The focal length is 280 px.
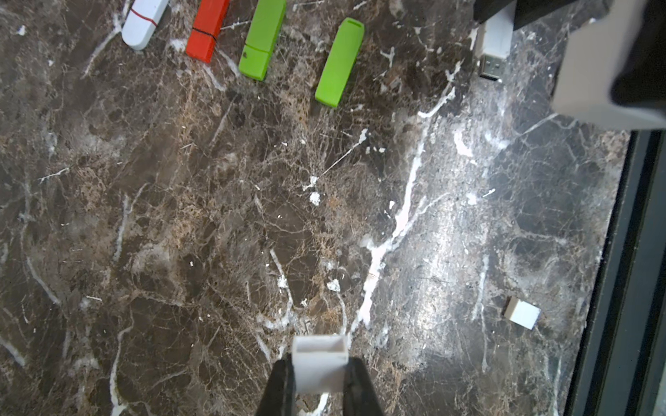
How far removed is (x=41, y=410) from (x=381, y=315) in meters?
0.274

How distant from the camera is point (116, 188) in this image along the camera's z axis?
20.5 centimetres

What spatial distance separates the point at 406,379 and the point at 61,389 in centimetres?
26.7

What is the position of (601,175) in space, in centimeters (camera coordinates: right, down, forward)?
(19.9, -2.3, 22.1)

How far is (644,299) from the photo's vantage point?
8.67 inches

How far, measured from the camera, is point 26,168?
202mm

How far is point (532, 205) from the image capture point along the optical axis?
8.60 inches

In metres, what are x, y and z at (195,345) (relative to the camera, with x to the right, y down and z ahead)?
(-0.106, 0.099, 0.207)

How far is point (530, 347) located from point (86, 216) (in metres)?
0.351

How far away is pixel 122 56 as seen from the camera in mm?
205

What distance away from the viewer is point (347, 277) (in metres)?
0.212

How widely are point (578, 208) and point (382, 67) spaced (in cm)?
17.7

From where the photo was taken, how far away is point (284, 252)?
210 millimetres

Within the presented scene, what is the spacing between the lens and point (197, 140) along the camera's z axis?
0.207 metres

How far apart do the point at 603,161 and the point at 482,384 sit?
180 mm

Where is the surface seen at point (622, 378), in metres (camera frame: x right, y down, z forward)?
(0.216, 0.120, 0.219)

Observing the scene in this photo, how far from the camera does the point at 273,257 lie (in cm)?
20.9

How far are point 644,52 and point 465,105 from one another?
5.53 inches
